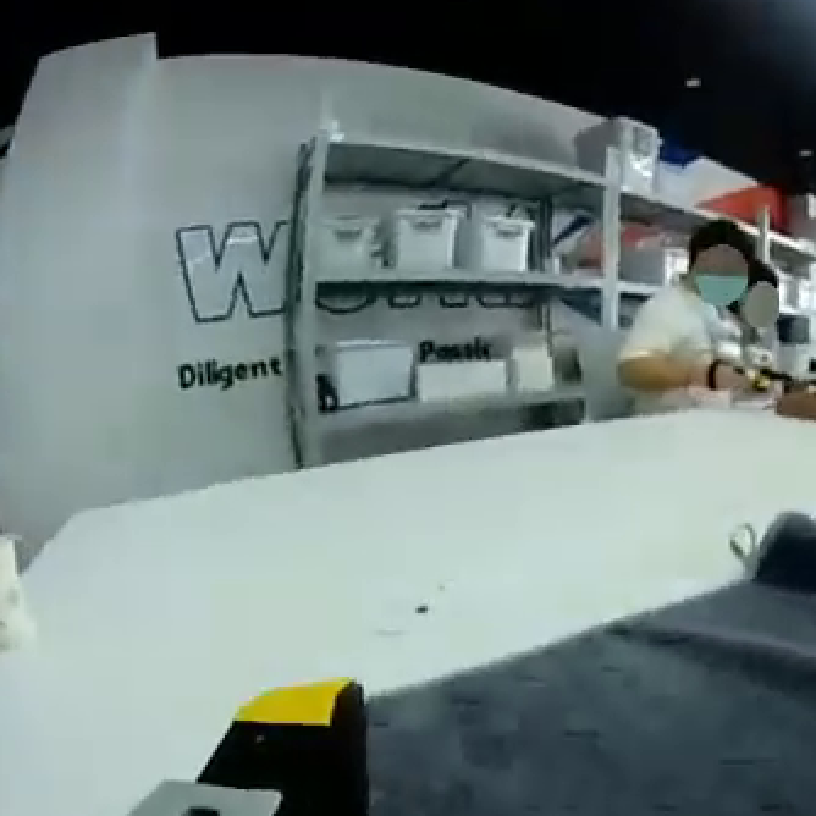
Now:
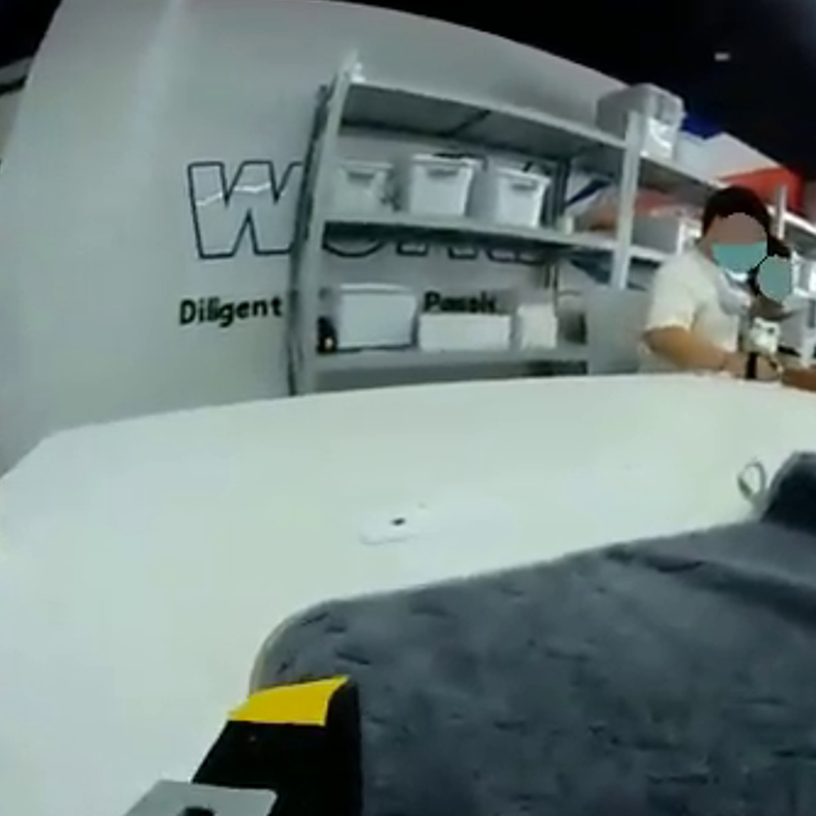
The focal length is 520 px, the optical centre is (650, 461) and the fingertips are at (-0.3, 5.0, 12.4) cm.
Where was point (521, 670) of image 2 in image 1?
[540, 749]
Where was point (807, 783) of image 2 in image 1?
out of view
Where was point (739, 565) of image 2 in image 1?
[731, 635]
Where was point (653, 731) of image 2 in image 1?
[657, 796]
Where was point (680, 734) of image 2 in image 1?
[680, 797]
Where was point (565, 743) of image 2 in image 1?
[582, 811]
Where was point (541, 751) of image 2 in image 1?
out of view
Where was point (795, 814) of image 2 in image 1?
out of view
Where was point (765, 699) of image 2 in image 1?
[755, 761]
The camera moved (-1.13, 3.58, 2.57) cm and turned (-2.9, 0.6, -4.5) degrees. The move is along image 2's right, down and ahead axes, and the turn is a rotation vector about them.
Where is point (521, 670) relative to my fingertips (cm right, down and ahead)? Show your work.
Match in image 1: (540, 749)
Lens distortion: too large to triangulate
Depth by eye ≈ 19.4 cm
Right of the camera ≈ -5.2 cm
Down from the camera ≈ 8.5 cm
From the fingertips = (right, down, depth) - fingertips = (-5.2, 8.5, 19.4) - (-0.3, 5.0, 12.4) = (-4.9, 3.5, 7.0) cm
Between the fingers? no
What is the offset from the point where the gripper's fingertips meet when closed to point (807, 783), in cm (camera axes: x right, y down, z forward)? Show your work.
Match in image 1: out of view, so can't triangulate
Depth by eye ≈ 14.5 cm
Right of the camera ≈ 5.3 cm
Down from the camera ≈ 10.9 cm
From the fingertips = (right, down, depth) - fingertips = (5.3, 10.9, 14.5) - (-0.3, 5.0, 12.4) = (5.6, 5.9, 2.1) cm
Between the fingers? no
